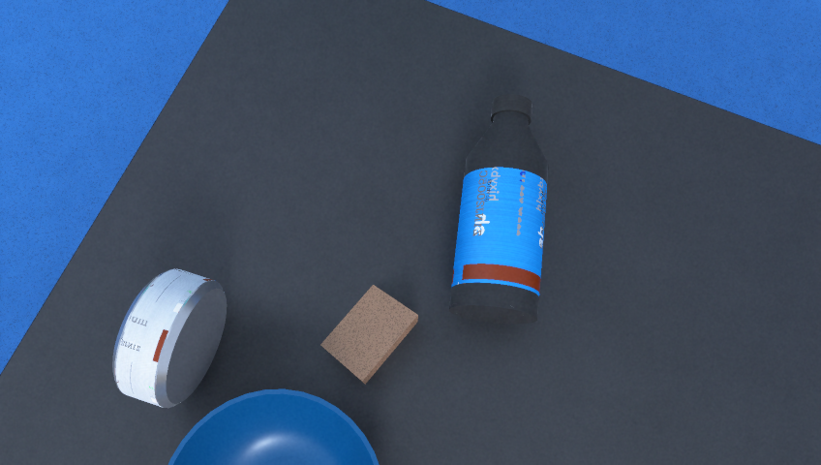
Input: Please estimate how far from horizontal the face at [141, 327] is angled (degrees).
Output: 1
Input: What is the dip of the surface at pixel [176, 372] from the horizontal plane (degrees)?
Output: 90
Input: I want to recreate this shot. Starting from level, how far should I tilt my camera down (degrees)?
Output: 73
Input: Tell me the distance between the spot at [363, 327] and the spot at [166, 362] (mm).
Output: 133
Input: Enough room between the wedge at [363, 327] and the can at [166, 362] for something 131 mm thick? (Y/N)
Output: N.
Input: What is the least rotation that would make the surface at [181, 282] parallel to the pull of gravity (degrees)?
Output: 40
